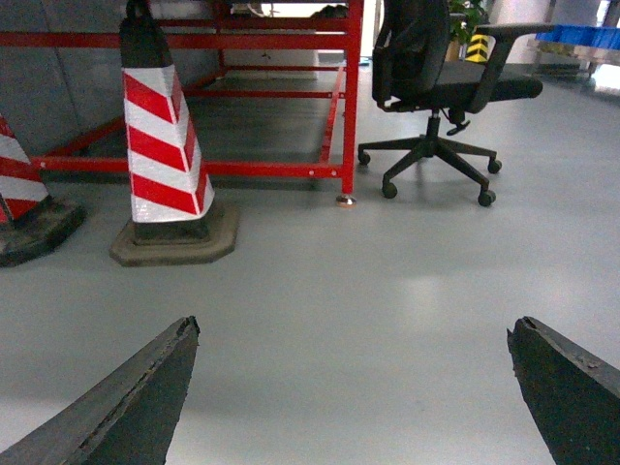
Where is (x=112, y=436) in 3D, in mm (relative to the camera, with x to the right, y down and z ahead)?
(-36, 35, 69)

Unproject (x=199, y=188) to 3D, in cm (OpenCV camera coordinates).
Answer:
(-35.5, -16.0, 116.7)

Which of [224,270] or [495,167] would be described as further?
[495,167]

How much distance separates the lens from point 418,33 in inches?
50.37

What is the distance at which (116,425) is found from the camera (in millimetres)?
70

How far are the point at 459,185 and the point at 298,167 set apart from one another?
0.714 meters

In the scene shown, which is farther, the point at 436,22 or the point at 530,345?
the point at 436,22

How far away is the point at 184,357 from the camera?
9.5cm

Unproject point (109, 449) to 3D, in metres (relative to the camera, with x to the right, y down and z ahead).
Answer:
(-0.037, 0.037, 0.069)

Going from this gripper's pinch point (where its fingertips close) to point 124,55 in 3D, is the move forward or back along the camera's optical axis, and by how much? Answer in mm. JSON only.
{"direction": "forward", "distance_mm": 875}

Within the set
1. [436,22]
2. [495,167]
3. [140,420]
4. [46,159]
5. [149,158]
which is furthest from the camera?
[495,167]

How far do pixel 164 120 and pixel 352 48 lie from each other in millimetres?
594

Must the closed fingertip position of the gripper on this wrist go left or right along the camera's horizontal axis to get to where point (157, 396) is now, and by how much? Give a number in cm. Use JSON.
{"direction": "left", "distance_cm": 4.3}

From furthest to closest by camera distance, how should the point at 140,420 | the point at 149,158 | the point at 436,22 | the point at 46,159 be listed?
the point at 46,159, the point at 436,22, the point at 149,158, the point at 140,420

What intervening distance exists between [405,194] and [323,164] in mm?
370

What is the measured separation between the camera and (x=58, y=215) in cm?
126.4

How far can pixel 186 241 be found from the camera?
1175 mm

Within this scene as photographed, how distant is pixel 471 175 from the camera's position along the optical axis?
149.9cm

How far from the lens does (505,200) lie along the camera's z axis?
1.527 m

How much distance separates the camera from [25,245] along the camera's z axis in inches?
44.28

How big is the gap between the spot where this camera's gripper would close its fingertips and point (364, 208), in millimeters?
1373

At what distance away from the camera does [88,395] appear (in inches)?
2.85

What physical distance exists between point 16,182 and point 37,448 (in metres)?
1.405

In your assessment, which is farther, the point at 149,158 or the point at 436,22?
the point at 436,22

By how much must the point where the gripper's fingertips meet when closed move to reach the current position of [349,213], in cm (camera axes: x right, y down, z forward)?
(10.7, -12.5, 132.3)

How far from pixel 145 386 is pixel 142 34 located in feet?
3.615

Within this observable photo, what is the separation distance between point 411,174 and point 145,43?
1176mm
